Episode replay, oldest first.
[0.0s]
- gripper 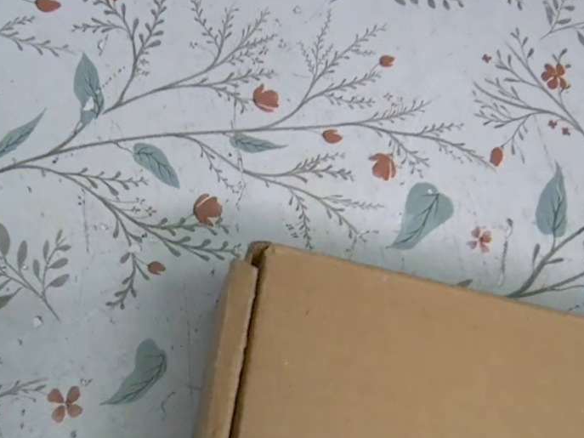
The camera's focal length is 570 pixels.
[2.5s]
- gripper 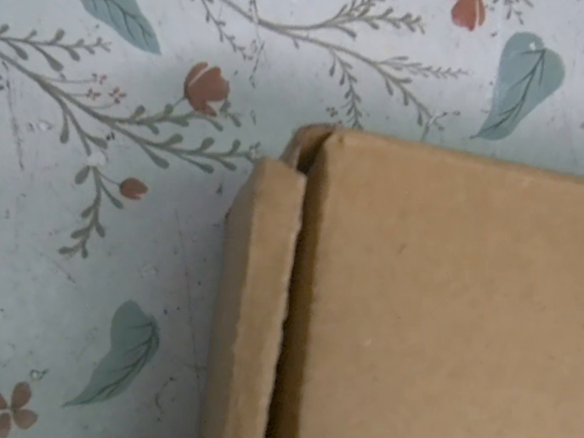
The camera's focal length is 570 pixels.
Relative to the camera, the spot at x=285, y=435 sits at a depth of 3.6 inches.
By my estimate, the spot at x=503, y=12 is 7.2 inches from the camera.
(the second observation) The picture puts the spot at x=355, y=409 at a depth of 3.7 inches.
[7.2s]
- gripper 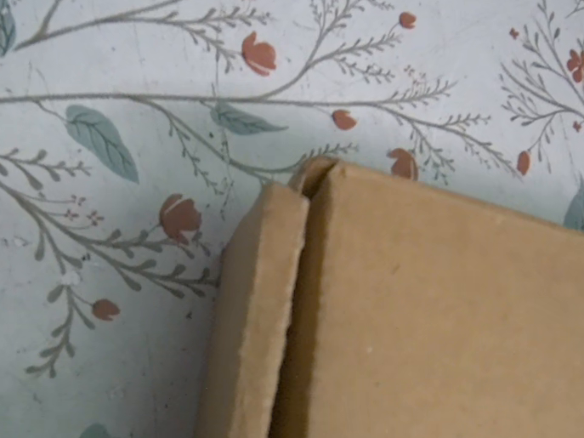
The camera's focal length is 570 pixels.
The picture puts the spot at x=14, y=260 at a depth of 5.0 inches.
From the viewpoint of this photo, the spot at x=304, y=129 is 7.0 inches away.
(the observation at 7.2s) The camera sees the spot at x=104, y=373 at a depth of 5.2 inches.
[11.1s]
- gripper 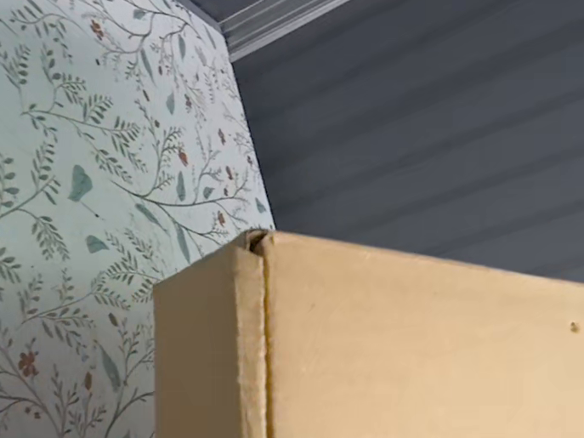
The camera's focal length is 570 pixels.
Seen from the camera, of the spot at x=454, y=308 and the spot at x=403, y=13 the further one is the spot at x=403, y=13.
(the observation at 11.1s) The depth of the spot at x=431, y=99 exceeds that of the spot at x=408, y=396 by 23.9 inches.
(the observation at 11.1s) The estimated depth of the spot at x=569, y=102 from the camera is 28.8 inches.
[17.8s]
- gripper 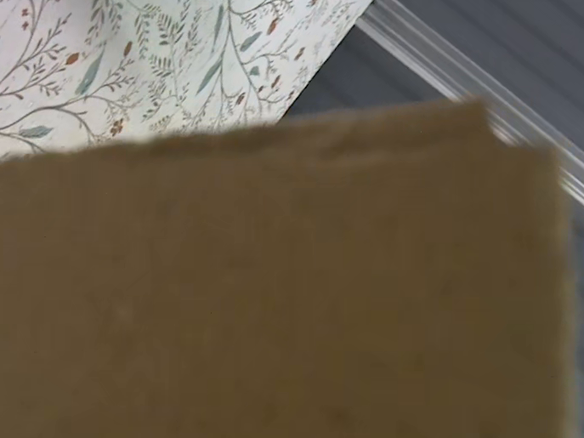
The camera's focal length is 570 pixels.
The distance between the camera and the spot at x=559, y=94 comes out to 29.8 inches.
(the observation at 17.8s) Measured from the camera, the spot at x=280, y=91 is 27.6 inches away.
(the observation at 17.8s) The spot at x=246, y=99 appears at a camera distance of 24.4 inches.
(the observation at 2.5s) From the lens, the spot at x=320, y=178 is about 4.0 inches away.
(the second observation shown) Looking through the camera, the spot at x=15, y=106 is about 5.3 inches away.
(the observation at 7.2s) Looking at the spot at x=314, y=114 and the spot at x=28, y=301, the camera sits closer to the spot at x=28, y=301.
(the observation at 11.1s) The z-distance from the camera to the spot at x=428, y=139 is 30.4 inches.
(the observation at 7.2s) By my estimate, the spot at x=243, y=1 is 7.0 inches from the camera.
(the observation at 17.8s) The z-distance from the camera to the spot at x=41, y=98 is 12.8 inches.
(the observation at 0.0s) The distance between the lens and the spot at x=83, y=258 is 8.2 inches.
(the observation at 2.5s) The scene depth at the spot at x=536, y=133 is 7.1 inches.
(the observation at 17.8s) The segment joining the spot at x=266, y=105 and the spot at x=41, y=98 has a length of 15.0 inches.
